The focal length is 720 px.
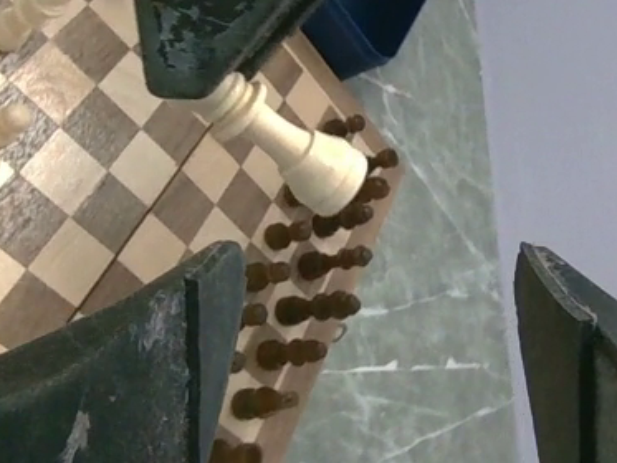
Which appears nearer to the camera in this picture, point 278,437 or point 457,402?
point 278,437

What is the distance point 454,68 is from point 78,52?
396 millimetres

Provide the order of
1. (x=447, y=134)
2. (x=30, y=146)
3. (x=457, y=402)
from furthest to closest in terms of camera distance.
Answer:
(x=447, y=134) → (x=457, y=402) → (x=30, y=146)

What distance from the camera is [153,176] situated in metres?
0.38

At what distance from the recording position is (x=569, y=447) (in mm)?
96

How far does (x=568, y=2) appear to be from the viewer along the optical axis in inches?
25.48

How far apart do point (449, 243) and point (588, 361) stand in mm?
526

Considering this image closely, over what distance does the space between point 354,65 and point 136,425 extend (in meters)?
0.42

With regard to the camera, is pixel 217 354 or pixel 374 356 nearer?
pixel 217 354

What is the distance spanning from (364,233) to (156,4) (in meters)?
0.36

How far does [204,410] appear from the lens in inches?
4.97

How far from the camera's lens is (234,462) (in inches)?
14.10

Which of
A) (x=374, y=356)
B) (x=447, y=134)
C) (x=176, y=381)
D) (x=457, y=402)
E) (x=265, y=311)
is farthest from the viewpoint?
(x=447, y=134)

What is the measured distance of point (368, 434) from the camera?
0.49m

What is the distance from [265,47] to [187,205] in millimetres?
245

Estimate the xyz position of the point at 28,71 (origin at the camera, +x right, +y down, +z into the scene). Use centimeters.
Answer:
(-12.6, -7.4, 34.2)

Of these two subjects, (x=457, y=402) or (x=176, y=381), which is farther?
(x=457, y=402)

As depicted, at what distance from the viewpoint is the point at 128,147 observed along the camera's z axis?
1.216ft

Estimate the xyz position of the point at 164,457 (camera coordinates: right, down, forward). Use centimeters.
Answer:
(-2.0, 3.2, 10.8)

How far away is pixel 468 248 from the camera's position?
24.49 inches

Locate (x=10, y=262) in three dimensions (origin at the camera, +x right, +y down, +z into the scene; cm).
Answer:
(-12.4, 1.2, 32.3)

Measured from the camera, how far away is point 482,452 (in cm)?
58.5

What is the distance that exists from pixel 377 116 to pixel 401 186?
5.8 cm
